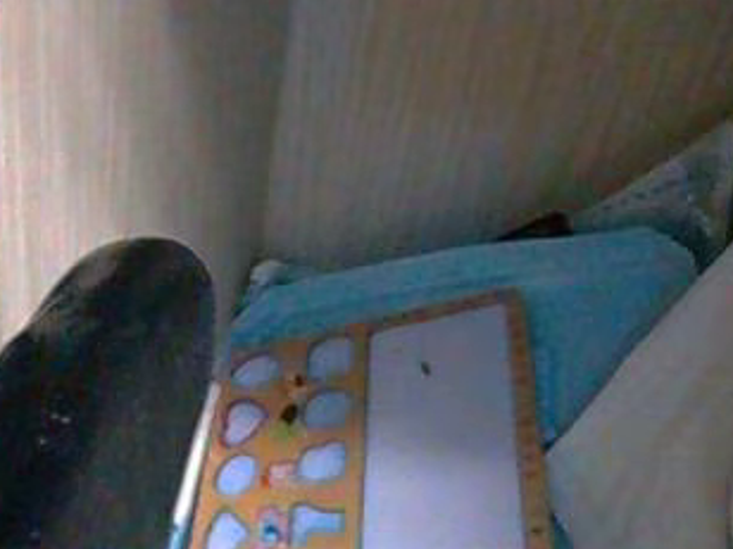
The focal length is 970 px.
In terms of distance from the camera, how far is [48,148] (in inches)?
12.32

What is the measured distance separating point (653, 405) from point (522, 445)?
77mm

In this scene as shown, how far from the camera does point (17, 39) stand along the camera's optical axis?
27.9cm

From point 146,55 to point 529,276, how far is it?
13.14 inches

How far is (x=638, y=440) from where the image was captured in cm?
51.8

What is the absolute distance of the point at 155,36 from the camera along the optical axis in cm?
38.3

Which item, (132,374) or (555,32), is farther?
(555,32)

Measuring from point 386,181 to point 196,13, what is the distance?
28.3 centimetres

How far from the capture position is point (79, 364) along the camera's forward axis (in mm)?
75

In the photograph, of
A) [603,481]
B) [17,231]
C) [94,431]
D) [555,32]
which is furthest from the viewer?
[555,32]

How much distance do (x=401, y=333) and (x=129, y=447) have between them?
55.7cm

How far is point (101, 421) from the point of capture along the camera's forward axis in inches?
2.82

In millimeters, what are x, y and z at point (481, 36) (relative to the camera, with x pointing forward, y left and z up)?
(627, -75, 156)

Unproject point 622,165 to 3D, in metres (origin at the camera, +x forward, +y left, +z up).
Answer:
(0.672, -0.179, 0.077)

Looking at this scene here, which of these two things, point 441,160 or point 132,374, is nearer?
point 132,374

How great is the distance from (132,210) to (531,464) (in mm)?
267

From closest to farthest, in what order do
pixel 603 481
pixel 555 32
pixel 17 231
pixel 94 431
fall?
1. pixel 94 431
2. pixel 17 231
3. pixel 603 481
4. pixel 555 32

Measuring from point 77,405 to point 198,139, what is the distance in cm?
42.6

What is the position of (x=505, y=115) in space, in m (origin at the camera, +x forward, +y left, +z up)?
(0.657, -0.095, 0.109)

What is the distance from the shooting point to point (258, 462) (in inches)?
24.06

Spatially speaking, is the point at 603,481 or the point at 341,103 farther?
the point at 341,103

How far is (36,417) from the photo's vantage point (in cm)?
6.9

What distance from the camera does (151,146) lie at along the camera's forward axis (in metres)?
0.408
